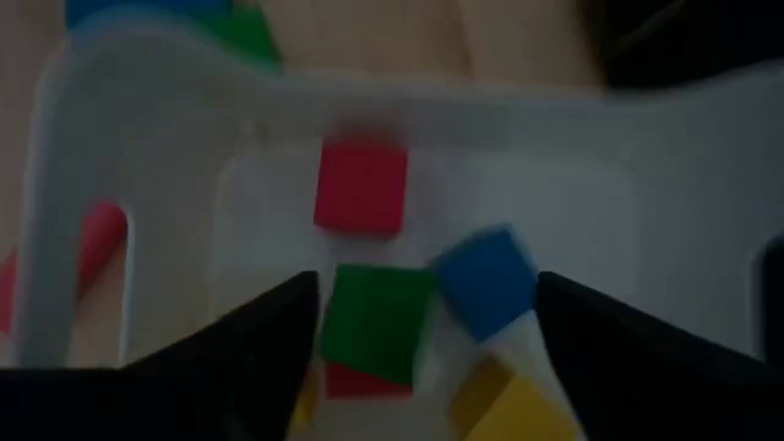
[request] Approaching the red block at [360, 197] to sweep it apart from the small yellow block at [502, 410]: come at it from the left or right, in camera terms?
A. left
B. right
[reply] B
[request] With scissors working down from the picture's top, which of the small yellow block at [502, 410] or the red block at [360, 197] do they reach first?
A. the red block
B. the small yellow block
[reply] A
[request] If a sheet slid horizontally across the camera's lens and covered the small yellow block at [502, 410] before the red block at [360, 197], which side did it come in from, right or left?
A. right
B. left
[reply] A
